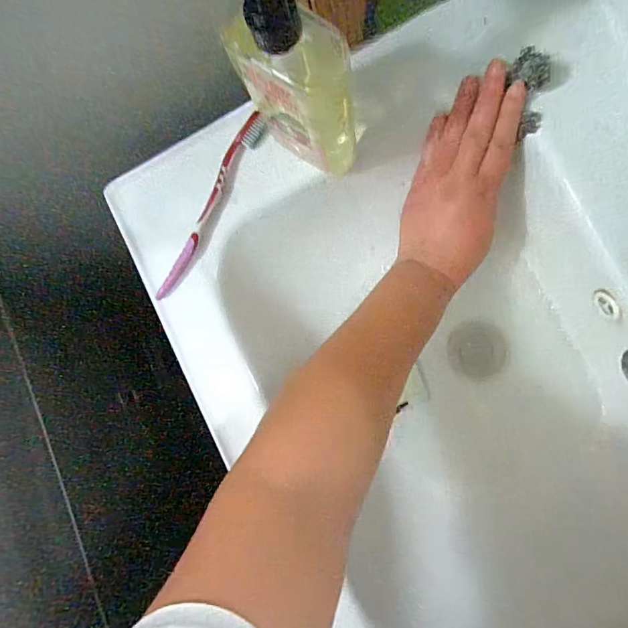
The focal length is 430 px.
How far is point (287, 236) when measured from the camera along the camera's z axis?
395mm

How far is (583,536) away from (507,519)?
63mm

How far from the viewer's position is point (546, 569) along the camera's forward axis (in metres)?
0.388

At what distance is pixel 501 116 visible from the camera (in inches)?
13.50

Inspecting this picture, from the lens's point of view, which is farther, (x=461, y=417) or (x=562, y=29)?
(x=461, y=417)

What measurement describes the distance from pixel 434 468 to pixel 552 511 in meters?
0.110

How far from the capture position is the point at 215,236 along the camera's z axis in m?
0.391

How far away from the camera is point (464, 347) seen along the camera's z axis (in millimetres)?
456

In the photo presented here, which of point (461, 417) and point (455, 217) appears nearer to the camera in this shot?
point (455, 217)

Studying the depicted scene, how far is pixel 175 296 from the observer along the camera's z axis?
0.387 m

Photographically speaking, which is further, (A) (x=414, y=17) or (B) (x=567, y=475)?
(B) (x=567, y=475)

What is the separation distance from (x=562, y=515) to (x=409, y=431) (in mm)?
155

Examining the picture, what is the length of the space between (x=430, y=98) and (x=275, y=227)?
0.566ft

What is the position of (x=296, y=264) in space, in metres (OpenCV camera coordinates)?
(-0.017, -0.046, 0.400)

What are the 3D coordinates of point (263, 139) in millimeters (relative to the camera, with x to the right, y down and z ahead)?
(-45, -155, 380)

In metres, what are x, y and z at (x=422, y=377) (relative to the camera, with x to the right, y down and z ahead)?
(0.116, 0.068, 0.457)

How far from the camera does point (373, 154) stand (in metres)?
0.380

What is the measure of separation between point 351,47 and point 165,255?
0.804 ft

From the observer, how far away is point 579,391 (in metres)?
0.414

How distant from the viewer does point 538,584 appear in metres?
0.385

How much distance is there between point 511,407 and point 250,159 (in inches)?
13.93
